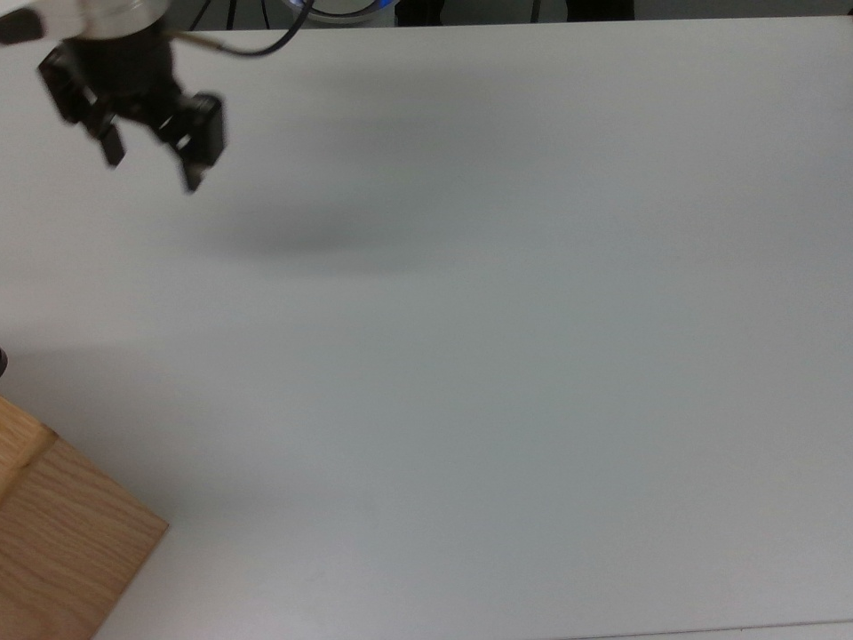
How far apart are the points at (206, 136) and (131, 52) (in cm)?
8.6
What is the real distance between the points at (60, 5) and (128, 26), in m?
0.041
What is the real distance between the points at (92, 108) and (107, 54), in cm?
9.3
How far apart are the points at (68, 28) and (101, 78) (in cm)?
5.2
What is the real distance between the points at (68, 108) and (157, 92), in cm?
10.1
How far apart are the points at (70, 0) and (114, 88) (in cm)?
8.0
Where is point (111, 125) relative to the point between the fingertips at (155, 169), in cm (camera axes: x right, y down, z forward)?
-2.9, -3.1, -2.6
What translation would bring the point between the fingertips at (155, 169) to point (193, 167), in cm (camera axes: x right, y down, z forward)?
4.1, 0.5, -3.2
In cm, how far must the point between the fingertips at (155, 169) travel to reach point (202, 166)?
5.3
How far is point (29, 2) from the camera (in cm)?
47.8
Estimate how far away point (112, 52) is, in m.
0.528
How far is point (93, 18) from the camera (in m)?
0.496
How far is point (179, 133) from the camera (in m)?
0.621
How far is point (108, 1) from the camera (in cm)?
49.0
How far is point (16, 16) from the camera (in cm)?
48.3
